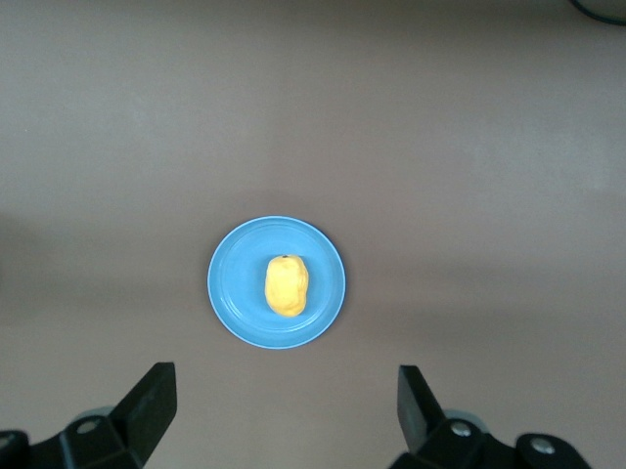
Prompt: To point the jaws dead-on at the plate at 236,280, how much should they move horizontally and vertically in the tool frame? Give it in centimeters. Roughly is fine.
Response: Left by 10 cm, then down by 5 cm

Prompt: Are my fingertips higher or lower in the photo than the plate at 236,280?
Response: Lower

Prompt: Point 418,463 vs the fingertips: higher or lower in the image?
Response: Lower

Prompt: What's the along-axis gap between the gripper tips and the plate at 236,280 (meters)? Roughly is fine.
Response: 0.39 m

